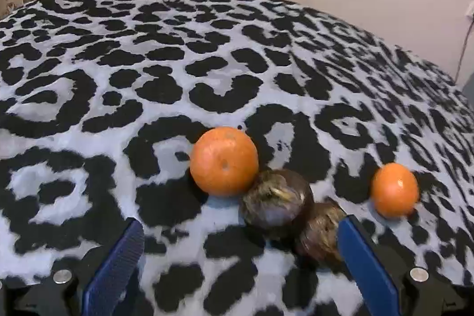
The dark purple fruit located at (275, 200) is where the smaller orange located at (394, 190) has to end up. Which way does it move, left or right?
Left.
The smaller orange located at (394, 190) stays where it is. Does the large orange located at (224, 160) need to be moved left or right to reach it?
Right.
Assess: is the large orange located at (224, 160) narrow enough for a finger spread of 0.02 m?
No.
